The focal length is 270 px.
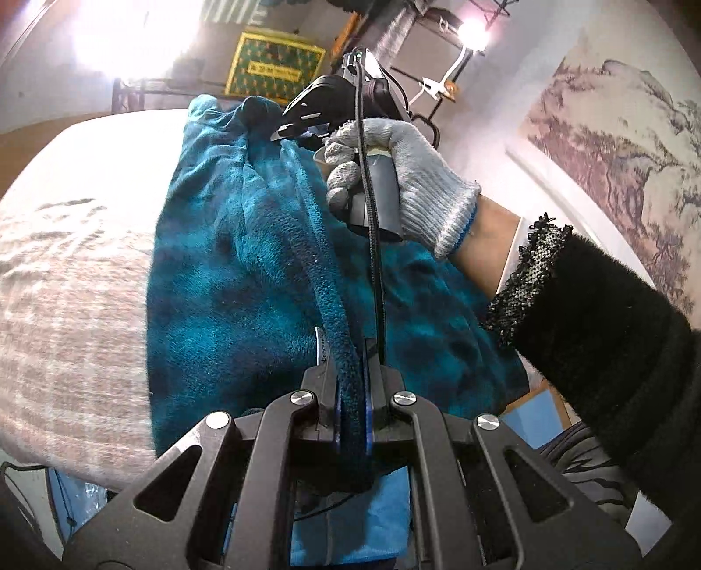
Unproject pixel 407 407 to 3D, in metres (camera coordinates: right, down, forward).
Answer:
(0.018, 0.041, 0.075)

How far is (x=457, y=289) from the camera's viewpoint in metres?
0.342

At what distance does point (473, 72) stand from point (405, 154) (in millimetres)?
1846

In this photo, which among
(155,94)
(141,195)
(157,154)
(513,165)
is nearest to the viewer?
(141,195)

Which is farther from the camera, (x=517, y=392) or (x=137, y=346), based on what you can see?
(x=517, y=392)

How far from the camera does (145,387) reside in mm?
146

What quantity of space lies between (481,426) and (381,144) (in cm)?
18.8

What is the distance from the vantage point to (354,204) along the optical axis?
195 mm

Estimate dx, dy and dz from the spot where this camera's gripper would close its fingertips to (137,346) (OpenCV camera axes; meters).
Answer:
(-0.172, 0.022, 0.031)

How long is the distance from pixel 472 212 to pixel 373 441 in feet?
0.555

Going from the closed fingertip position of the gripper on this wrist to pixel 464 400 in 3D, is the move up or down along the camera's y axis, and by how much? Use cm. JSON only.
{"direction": "down", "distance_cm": 9.0}

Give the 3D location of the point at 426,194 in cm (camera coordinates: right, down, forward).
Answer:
(5.7, -6.1, 19.0)

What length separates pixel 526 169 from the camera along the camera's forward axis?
3.511ft

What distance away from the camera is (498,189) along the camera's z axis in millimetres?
1258

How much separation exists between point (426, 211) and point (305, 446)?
0.577 feet

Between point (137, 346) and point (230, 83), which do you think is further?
point (230, 83)

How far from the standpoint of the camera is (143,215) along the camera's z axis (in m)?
0.239

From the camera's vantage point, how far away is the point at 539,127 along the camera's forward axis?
95.1 cm

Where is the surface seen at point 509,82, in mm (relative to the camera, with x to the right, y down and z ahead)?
(924, -1124, 1048)

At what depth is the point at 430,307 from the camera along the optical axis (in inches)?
11.88

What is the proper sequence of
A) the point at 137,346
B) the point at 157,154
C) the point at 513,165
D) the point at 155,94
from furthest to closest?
1. the point at 513,165
2. the point at 155,94
3. the point at 157,154
4. the point at 137,346

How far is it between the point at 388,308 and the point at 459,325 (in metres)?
0.090

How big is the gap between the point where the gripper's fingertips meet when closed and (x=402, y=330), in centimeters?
14.7

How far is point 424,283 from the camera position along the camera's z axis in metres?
0.324

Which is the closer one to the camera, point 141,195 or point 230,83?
point 141,195

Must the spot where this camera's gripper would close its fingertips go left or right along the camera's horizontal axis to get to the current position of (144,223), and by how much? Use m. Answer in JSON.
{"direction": "left", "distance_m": 0.232}

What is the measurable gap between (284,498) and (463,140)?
1842mm
